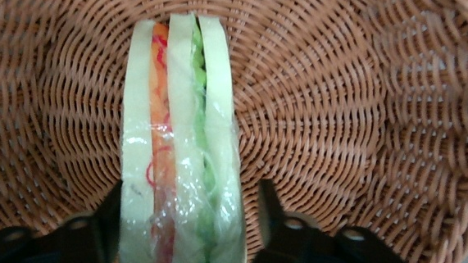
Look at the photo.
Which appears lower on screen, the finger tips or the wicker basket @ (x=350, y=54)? The finger tips
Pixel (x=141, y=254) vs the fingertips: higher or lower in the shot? Lower
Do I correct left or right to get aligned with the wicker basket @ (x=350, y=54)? Right
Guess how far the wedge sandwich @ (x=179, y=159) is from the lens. About 13 cm
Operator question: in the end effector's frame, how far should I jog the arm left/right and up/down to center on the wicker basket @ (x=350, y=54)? Right: 9 cm / up: 7 cm
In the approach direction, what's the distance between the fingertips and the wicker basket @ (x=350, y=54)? About 3 cm
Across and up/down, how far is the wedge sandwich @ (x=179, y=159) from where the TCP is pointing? Left: 1 cm / up: 3 cm
